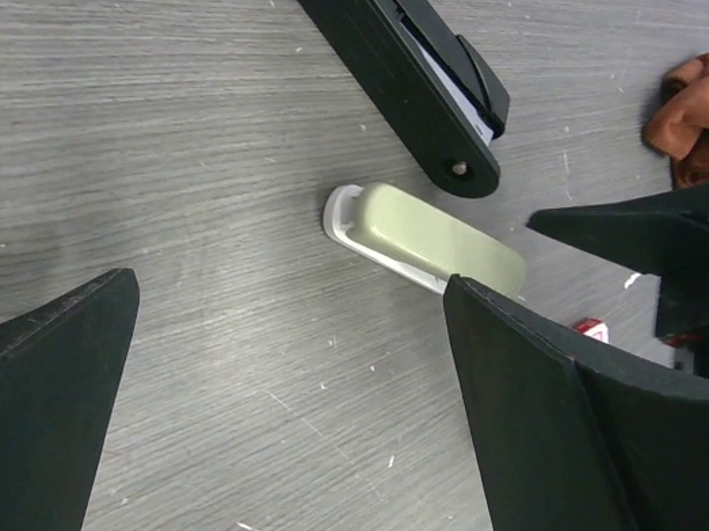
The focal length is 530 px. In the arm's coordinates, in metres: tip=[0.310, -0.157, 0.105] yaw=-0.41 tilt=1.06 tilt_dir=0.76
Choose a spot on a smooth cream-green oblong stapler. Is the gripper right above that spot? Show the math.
Smooth cream-green oblong stapler: pixel (376, 220)
Where the gripper would land: (167, 269)
Gap right in the image ≈ 0.083 m
Gap up in the image ≈ 0.023 m
Image right, in the arm's axes = (cos(yaw), sin(yaw)) = (cos(-0.41), sin(-0.41)) = (0.917, -0.399)
Image up, in the arm's axes = (-sin(yaw), cos(yaw)) = (0.399, 0.917)
Move = gap right * image right + gap up * image up = 0.083 * (0.917, -0.399) + 0.023 * (0.399, 0.917) = (0.085, -0.012) m
Target = tip + move = (0.310, -0.157) + (0.085, -0.012) = (0.395, -0.169) m
Distance to move = sqrt(0.085^2 + (-0.012)^2) = 0.086 m
Lined up (within 0.02 m)? 0.086 >= 0.02, so no
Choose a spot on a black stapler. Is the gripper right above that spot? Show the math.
Black stapler: pixel (437, 91)
Where the gripper would land: (167, 269)
Gap right in the image ≈ 0.117 m
Gap up in the image ≈ 0.087 m
Image right, in the arm's axes = (cos(yaw), sin(yaw)) = (cos(-0.41), sin(-0.41)) = (0.917, -0.399)
Image up, in the arm's axes = (-sin(yaw), cos(yaw)) = (0.399, 0.917)
Move = gap right * image right + gap up * image up = 0.117 * (0.917, -0.399) + 0.087 * (0.399, 0.917) = (0.142, 0.033) m
Target = tip + move = (0.310, -0.157) + (0.142, 0.033) = (0.452, -0.124) m
Distance to move = sqrt(0.142^2 + 0.033^2) = 0.146 m
Lined up (within 0.02 m)? 0.146 >= 0.02, so no
